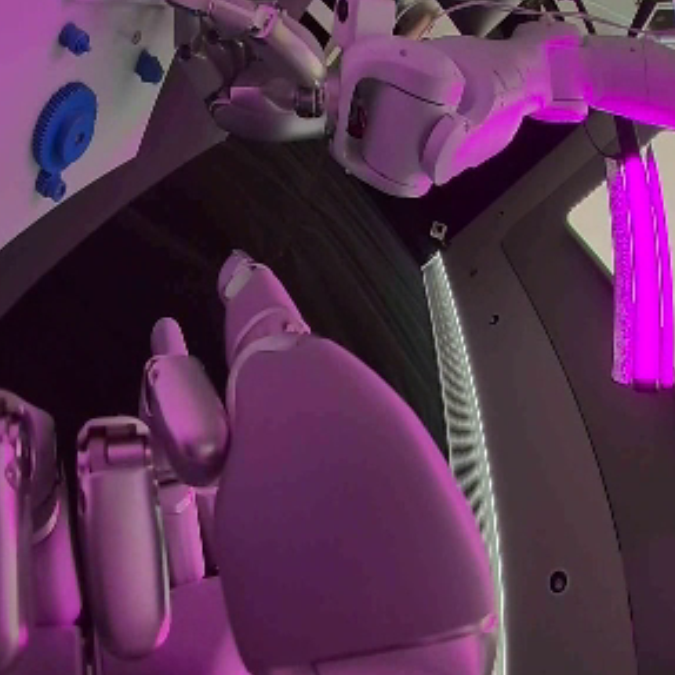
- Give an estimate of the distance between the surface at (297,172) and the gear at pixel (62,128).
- The actual distance between the surface at (297,172) and the gear at pixel (62,128) is close to 1.70 m.
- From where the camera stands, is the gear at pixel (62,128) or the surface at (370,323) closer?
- The nearer to the camera, of the gear at pixel (62,128) and the surface at (370,323), is the gear at pixel (62,128).
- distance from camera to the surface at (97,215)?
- From the viewpoint of this photo, the surface at (97,215) is 0.34 m away.
